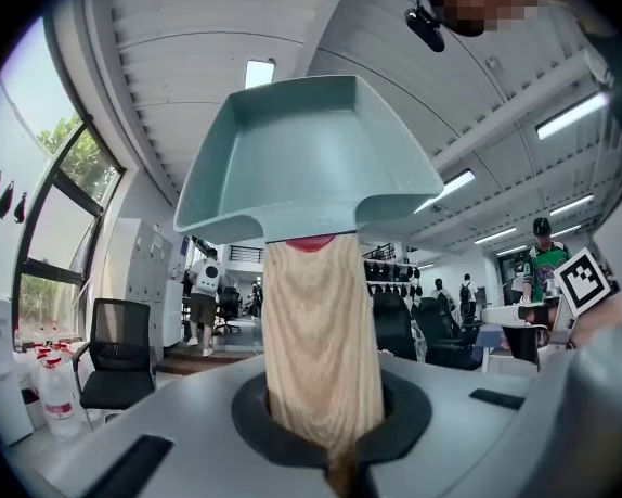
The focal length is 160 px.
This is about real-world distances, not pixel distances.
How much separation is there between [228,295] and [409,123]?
489.5cm

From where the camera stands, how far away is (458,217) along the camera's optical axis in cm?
291.7

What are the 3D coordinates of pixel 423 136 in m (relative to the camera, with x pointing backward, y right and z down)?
(-1.534, 1.328, -1.408)

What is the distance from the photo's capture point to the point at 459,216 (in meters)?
2.899

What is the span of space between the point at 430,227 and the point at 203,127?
16.072 feet

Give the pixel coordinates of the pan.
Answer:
[311, 154]

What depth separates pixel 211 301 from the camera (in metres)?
2.222

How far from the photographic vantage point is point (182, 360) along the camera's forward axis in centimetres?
179.3

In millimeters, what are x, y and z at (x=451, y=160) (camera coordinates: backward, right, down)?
(-1557, 1769, -1190)

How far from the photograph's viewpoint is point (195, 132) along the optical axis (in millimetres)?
1614

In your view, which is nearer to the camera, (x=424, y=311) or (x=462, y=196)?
(x=424, y=311)

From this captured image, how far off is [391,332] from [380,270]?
203.1 cm

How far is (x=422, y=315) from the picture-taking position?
1.491 metres

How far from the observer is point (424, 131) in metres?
1.473

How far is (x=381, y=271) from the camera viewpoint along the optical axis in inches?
120.03

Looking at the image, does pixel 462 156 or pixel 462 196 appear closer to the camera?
pixel 462 156

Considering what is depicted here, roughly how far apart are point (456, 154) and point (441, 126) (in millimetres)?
416
